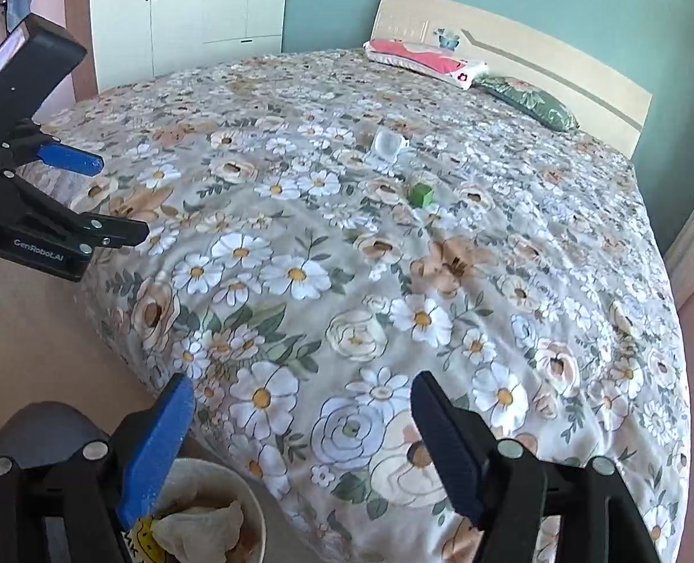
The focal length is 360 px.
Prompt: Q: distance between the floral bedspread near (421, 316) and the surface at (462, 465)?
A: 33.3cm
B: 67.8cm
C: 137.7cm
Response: A

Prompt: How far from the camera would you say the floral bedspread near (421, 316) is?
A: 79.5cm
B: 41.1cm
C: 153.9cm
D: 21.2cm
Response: B

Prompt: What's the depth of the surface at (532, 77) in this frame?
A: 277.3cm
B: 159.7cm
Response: B

